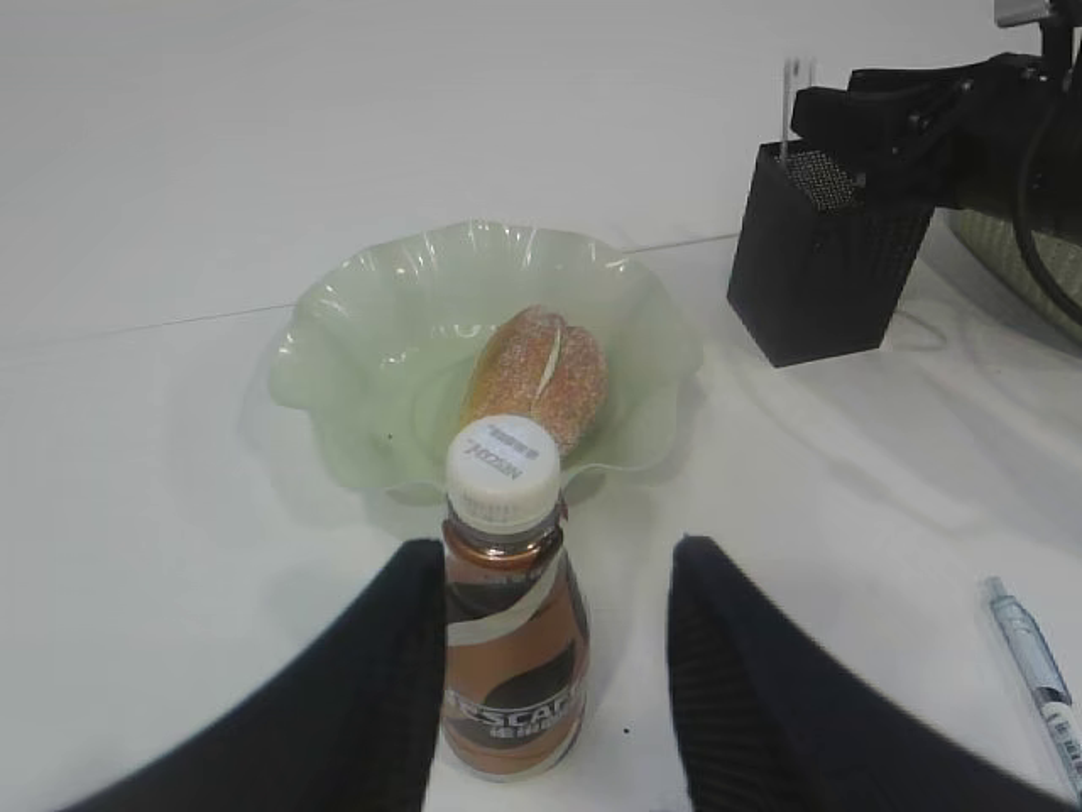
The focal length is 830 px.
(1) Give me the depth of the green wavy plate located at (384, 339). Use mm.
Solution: Its depth is about 482 millimeters.
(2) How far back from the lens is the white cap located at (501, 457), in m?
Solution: It's about 0.227 meters away.
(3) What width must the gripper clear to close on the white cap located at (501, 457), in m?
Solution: It measures about 0.031 meters.
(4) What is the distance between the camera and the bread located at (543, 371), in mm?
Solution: 402 millimeters.
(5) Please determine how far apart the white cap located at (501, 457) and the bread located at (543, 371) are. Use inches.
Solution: My estimate is 6.9 inches.
